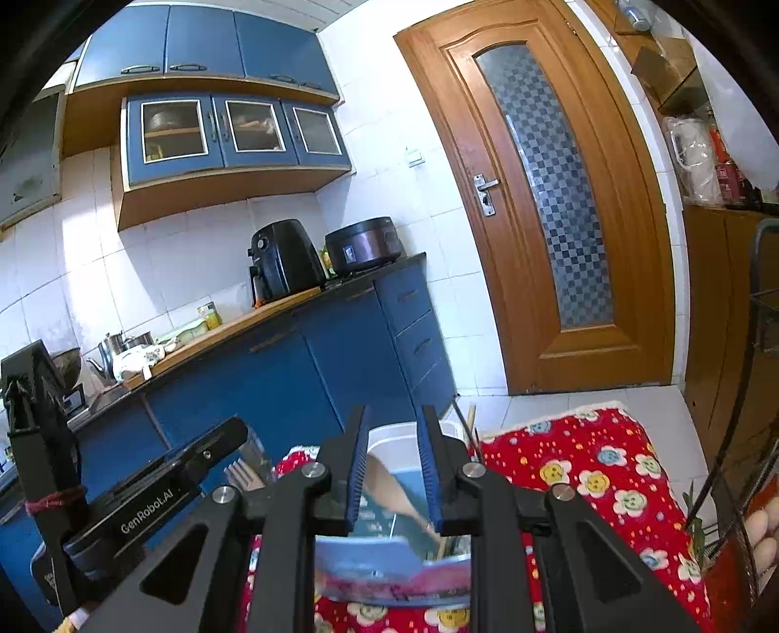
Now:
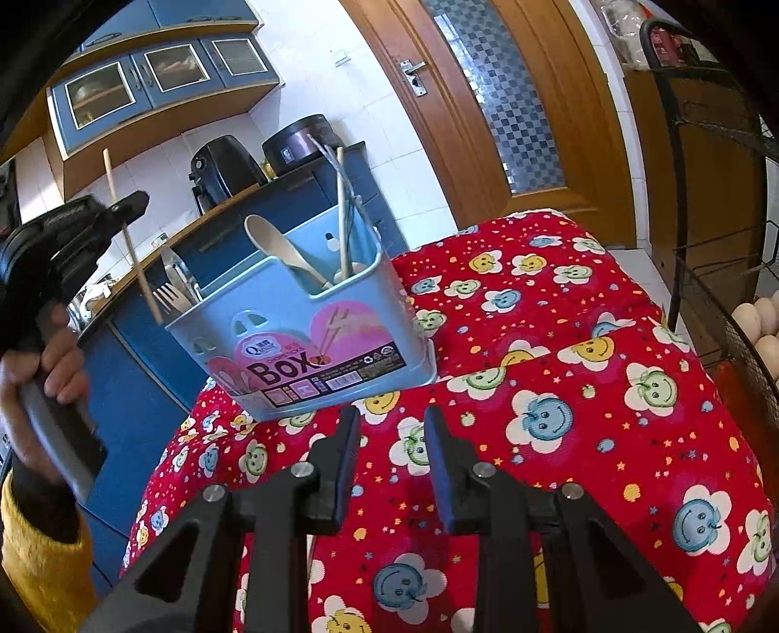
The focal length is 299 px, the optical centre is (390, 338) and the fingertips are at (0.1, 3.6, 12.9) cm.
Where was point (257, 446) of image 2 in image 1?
[323, 622]
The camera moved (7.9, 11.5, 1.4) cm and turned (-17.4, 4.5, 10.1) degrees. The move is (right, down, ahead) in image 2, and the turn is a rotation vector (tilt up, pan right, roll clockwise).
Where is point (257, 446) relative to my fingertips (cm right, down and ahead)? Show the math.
Match in image 1: (323, 622)
Lens distortion: too large to triangulate
Depth ≈ 23.0 cm
Right of the camera ≈ -11.6 cm
Down from the camera ≈ 9.5 cm
Offset = (right, down, depth) − fingertips = (-11.6, 9.5, 23.0) − (0.1, 3.6, 12.9) = (-11.7, 5.9, 10.1) cm
Would the fingertips close on that exact spot? no
